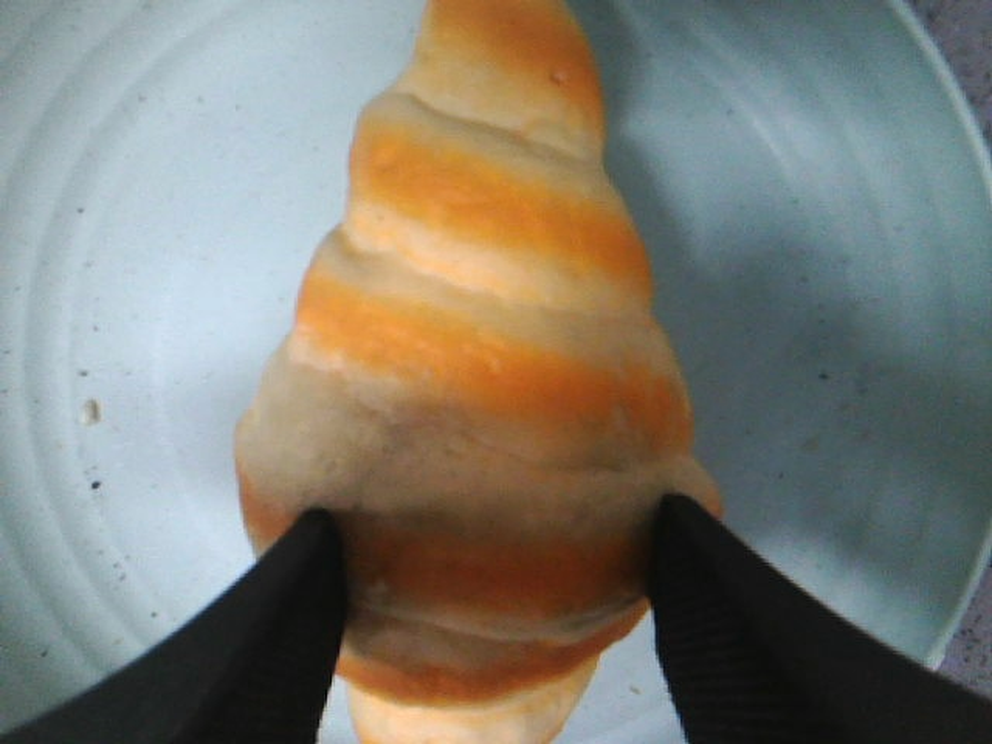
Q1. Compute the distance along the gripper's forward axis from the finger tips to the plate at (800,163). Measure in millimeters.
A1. That'd be 57 mm.

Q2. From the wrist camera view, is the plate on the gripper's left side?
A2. No.

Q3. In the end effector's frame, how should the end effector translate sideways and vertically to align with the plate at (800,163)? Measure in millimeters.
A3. It's 60 mm right and 53 mm up.

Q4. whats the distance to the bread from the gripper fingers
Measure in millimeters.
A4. Roughly 28 mm.

